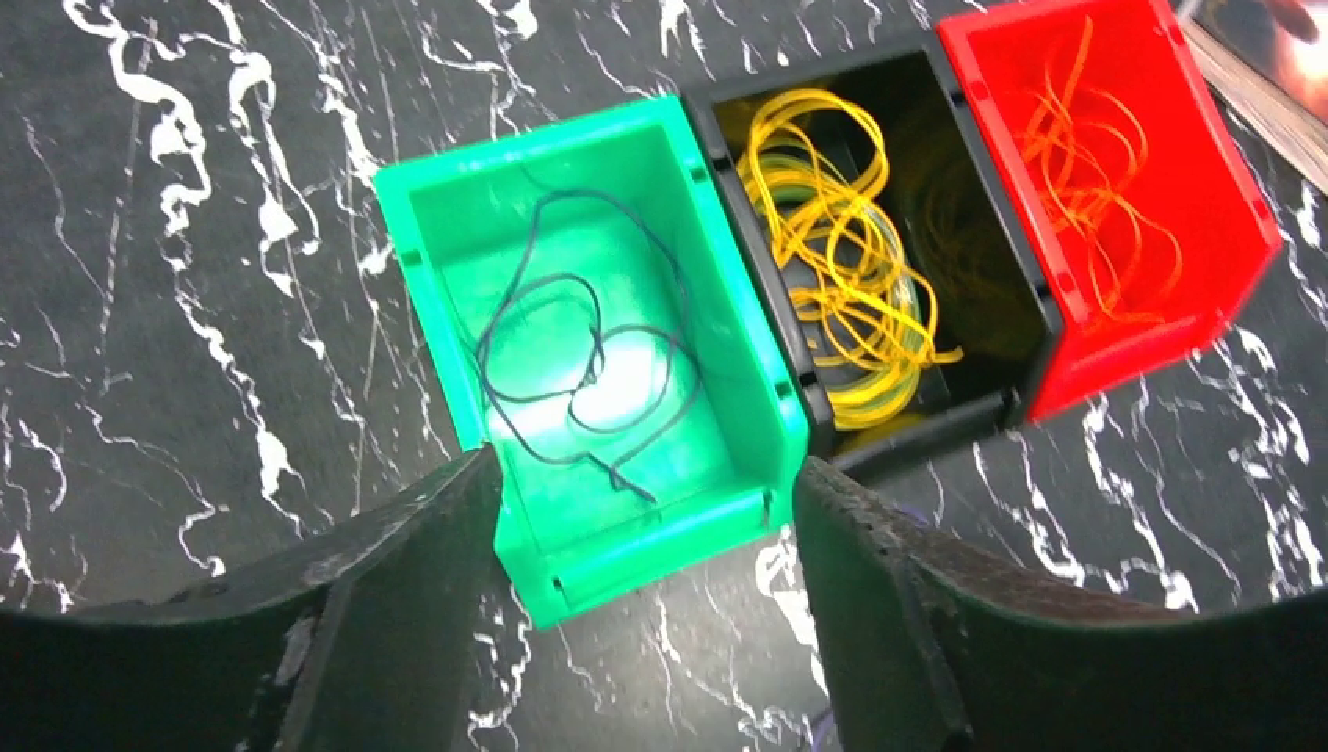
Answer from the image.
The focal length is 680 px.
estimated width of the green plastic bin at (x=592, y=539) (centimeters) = 11.9
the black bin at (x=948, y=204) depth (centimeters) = 30.4
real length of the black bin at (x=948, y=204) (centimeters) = 17.7
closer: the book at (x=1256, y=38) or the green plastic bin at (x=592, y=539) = green plastic bin
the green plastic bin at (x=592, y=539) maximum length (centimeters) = 18.0
